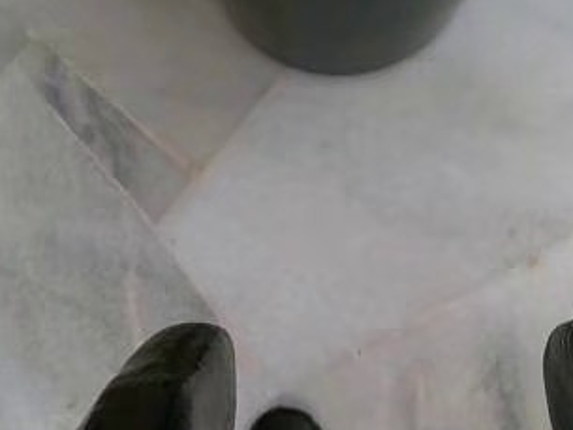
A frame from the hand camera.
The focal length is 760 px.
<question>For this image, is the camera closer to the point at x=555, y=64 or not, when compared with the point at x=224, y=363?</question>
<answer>no</answer>
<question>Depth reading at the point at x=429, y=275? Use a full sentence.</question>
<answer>The picture puts the point at x=429, y=275 at a depth of 64.3 cm.</answer>
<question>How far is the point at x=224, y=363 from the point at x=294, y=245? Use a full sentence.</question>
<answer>The straight-line distance between the point at x=224, y=363 and the point at x=294, y=245 is 55.7 cm.</answer>
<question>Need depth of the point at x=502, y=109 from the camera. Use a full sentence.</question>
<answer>Looking through the camera, the point at x=502, y=109 is about 66.2 cm away.</answer>
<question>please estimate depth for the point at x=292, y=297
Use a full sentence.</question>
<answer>Looking through the camera, the point at x=292, y=297 is about 64.7 cm away.</answer>
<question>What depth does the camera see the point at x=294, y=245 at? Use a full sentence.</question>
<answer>The estimated depth of the point at x=294, y=245 from the camera is 65.4 cm.</answer>
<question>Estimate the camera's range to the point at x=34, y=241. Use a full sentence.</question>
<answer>The range from the camera to the point at x=34, y=241 is 67.0 cm.</answer>
